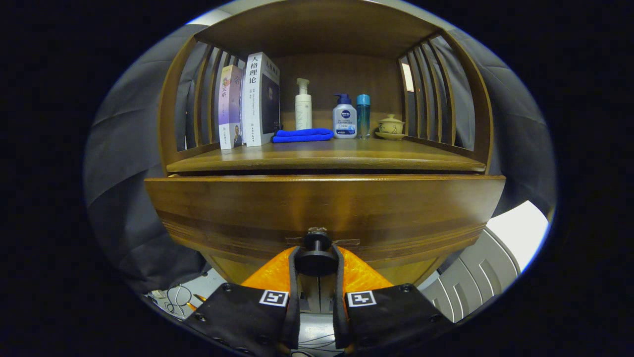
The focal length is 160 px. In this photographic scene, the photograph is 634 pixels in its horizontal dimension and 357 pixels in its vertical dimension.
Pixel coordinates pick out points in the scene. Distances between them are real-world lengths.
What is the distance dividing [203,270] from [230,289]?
106.6 centimetres

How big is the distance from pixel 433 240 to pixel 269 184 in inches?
8.52

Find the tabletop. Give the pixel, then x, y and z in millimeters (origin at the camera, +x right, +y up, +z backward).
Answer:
(327,155), at (7, 38, -183)

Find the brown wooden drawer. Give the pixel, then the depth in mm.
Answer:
(324, 208), 153 mm

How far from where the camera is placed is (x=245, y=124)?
29.9 centimetres

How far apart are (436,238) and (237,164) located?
0.936 ft

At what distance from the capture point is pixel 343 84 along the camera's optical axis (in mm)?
420

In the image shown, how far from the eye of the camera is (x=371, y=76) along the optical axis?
0.400 m

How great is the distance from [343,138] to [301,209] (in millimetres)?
304

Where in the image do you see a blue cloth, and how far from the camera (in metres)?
(303,135), 0.351 metres

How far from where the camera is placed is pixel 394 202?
0.487ft

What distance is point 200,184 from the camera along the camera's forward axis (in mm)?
148

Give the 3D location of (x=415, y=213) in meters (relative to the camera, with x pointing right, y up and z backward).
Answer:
(0.103, -0.035, -0.153)

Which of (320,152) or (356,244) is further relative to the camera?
(320,152)

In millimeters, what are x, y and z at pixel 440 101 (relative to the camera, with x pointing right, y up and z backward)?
(269, 216, -243)

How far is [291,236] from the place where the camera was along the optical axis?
0.548 ft

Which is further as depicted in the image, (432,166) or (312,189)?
(432,166)

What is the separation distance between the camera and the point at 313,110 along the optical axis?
0.461 m

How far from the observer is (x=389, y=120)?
382 mm

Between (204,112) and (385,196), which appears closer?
(385,196)
